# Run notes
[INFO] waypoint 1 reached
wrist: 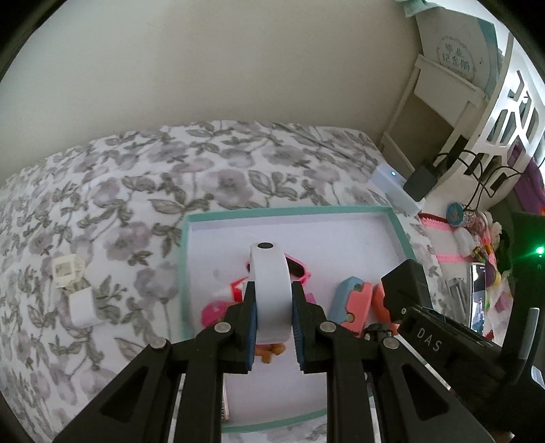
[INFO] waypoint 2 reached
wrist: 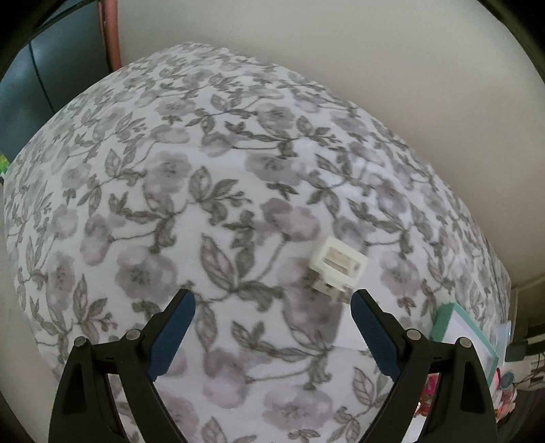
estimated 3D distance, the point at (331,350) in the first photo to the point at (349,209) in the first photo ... 238 mm
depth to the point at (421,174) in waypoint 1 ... 270 mm
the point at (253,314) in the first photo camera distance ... 89 mm
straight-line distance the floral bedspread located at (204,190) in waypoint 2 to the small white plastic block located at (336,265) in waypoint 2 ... 160 mm
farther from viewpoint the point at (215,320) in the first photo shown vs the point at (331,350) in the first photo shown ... the point at (215,320) in the first photo shown
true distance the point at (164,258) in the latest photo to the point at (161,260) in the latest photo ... 4 mm
